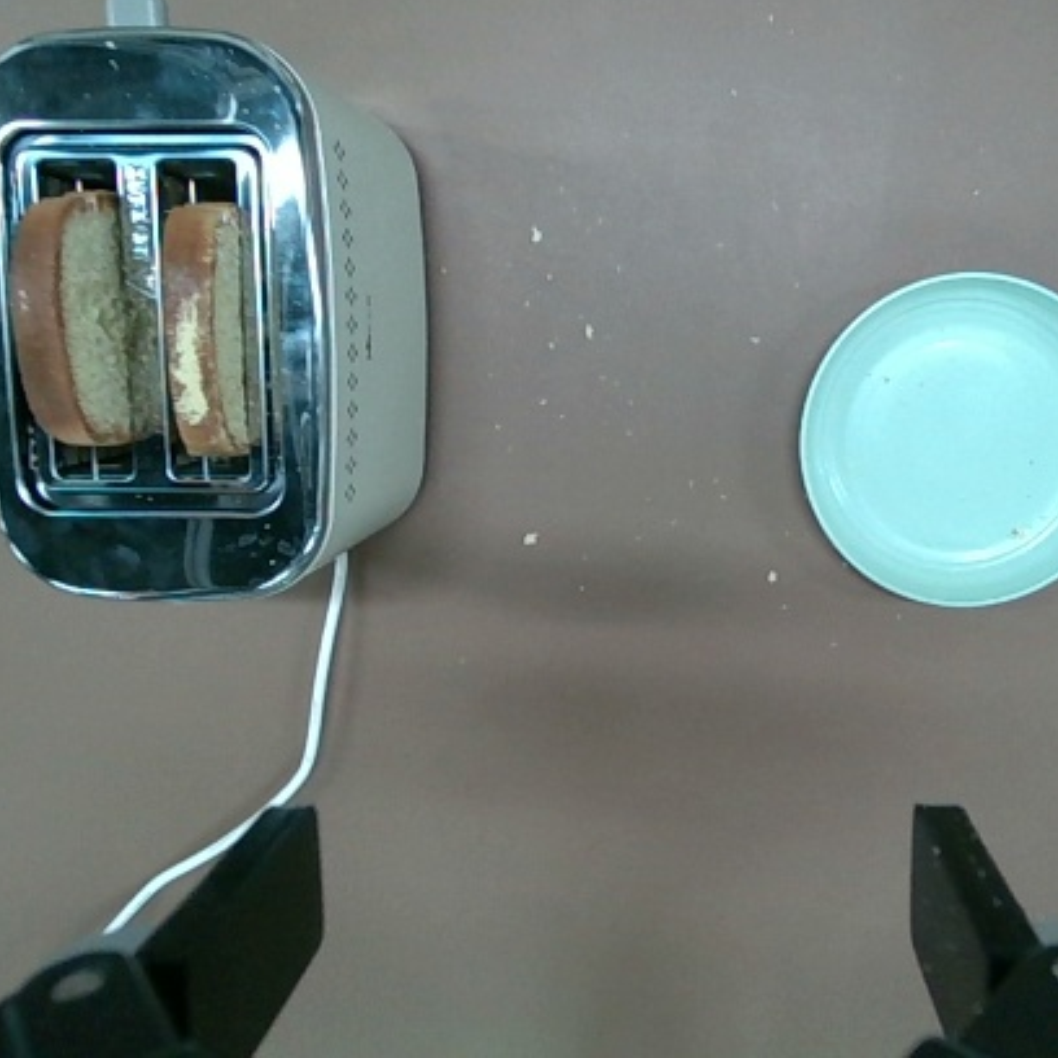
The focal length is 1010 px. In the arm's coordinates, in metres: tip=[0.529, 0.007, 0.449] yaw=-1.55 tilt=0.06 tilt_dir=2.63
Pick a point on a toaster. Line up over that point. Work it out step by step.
Toaster: pixel (159, 112)
Where the gripper would land: (689, 444)
Error right in the picture ≈ -0.216 m
Error up in the picture ≈ 0.169 m
Picture right, in the arm's axes = (cos(yaw), sin(yaw)) = (cos(-1.55), sin(-1.55)) = (0.021, -1.000)
Picture up, in the arm's axes = (-sin(yaw), cos(yaw)) = (1.000, 0.021)
Move = error right × picture right + error up × picture up = -0.216 × (0.021, -1.000) + 0.169 × (1.000, 0.021) = (0.164, 0.220) m
New position = tip + move = (0.529, 0.007) + (0.164, 0.220) = (0.693, 0.227) m
Length of the move = √(0.164² + 0.220²) = 0.274 m
Lined up already (within 0.02 m)? 0.274 ≥ 0.02, so no
